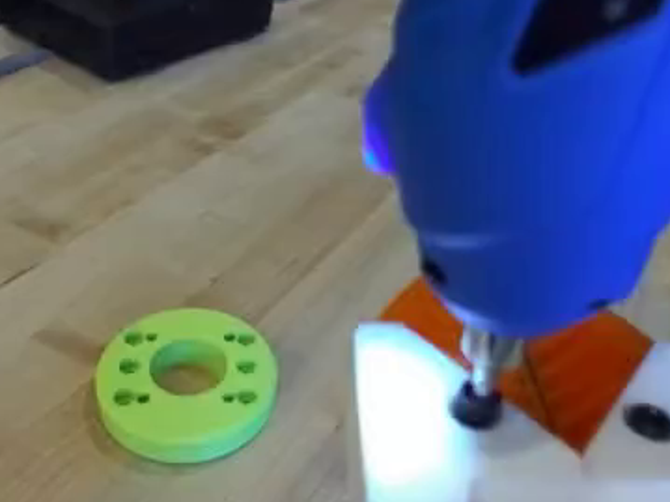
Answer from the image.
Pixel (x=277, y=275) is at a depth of 43.3 cm.
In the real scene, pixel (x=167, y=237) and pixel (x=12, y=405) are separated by 15.2 cm, point to point.
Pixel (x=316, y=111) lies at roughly 62.2 cm from the camera.
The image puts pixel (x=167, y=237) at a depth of 44.9 cm.
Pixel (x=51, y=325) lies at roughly 37.5 cm from the camera.
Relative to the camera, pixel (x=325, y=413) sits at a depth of 35.3 cm.
